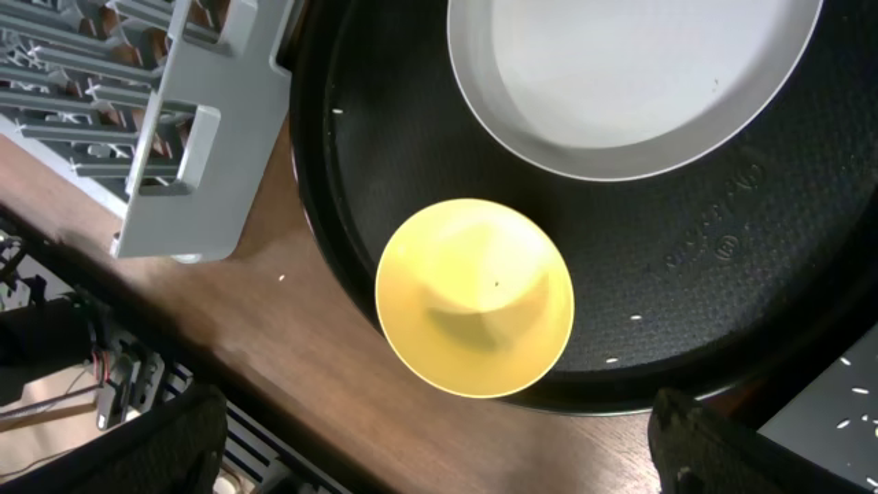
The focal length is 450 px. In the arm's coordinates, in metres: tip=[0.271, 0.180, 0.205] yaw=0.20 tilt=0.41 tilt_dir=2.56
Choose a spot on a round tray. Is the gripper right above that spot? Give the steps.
Round tray: pixel (718, 251)
Going straight down, the gripper lands at: (529, 256)
Gap right in the image ≈ 0.108 m
Gap up in the image ≈ 0.009 m
Image right, in the arm's axes = (cos(yaw), sin(yaw)) = (cos(0.20), sin(0.20)) = (0.980, 0.199)
Image up, in the arm's axes = (-sin(yaw), cos(yaw)) = (-0.199, 0.980)
Move = gap right × image right + gap up × image up = 0.108 × (0.980, 0.199) + 0.009 × (-0.199, 0.980) = (0.104, 0.030) m
New position = tip + move = (0.271, 0.180) + (0.104, 0.030) = (0.375, 0.210) m
Distance to move = √(0.104² + 0.030²) = 0.108 m
Lined up (within 0.02 m)? 0.108 ≥ 0.02, so no
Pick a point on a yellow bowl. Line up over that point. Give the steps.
Yellow bowl: pixel (473, 287)
Going straight down, the gripper lands at: (529, 256)
Gap right in the image ≈ -0.038 m
Gap up in the image ≈ -0.024 m
Image right, in the arm's axes = (cos(yaw), sin(yaw)) = (cos(0.20), sin(0.20)) = (0.980, 0.199)
Image up, in the arm's axes = (-sin(yaw), cos(yaw)) = (-0.199, 0.980)
Move = gap right × image right + gap up × image up = -0.038 × (0.980, 0.199) + (-0.024) × (-0.199, 0.980) = (-0.032, -0.031) m
New position = tip + move = (0.271, 0.180) + (-0.032, -0.031) = (0.239, 0.149) m
Distance to move = √((-0.032)² + (-0.031)²) = 0.045 m
Already lined up (within 0.02 m)? 0.045 ≥ 0.02, so no
